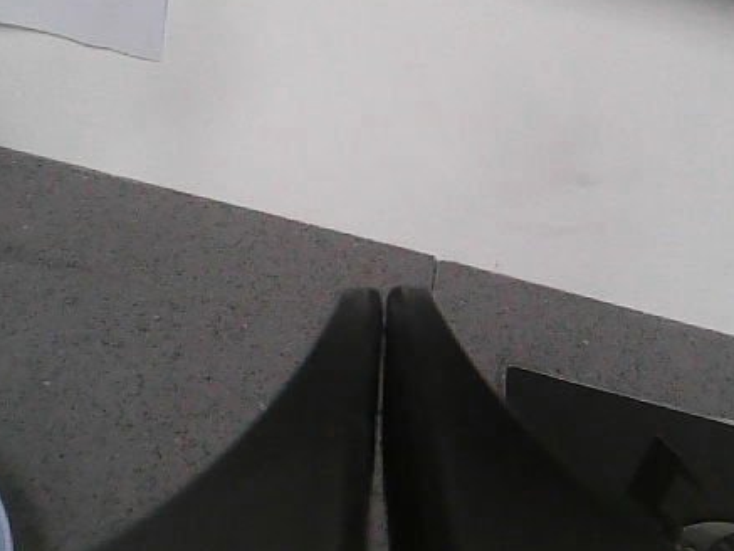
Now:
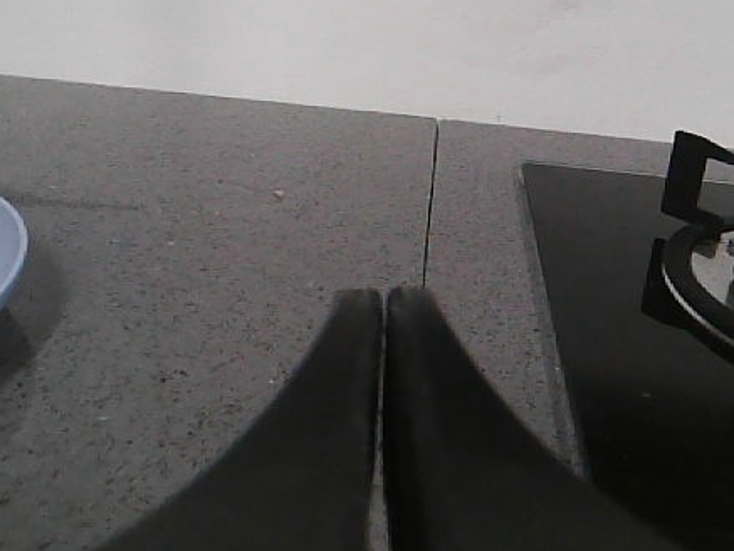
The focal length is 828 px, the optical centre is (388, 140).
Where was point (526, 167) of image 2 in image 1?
[511, 371]
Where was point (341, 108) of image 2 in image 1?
[343, 231]
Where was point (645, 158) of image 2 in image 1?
[632, 349]
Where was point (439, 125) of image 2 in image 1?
[437, 265]
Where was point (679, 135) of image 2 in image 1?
[657, 433]
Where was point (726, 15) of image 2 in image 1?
out of view
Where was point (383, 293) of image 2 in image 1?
on the gripper
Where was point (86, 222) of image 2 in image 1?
[75, 455]
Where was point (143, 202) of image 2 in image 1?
[132, 415]
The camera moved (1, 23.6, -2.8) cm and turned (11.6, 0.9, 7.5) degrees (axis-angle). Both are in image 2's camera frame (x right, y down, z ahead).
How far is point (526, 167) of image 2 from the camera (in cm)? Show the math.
In image 1: (511, 371)
Lens distortion: small
Without the rotation = (511, 371) rotated by (-11.6, -0.9, -7.5) degrees = (550, 545)
Disparity in y = 545 - 167 = 378 px
Pixels from centre = 545 - 140 = 405 px
Depth = (focal length * move down - pixels from centre * move ahead) / disparity = (828 * 23.6 - 405 * (-2.8)) / 378 = (19540.8 - (-1134)) / 378 = 20674.8 / 378 = 54.7 cm
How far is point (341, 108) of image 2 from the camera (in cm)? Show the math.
In image 1: (343, 231)
Lens distortion: small
Without the rotation = (343, 231) rotated by (-11.6, -0.9, -7.5) degrees = (352, 413)
Disparity in y = 413 - 108 = 305 px
Pixels from centre = 413 - 140 = 273 px
Depth = (focal length * move down - pixels from centre * move ahead) / disparity = (828 * 23.6 - 273 * (-2.8)) / 305 = (19540.8 - (-764.4)) / 305 = 20305.2 / 305 = 66.6 cm
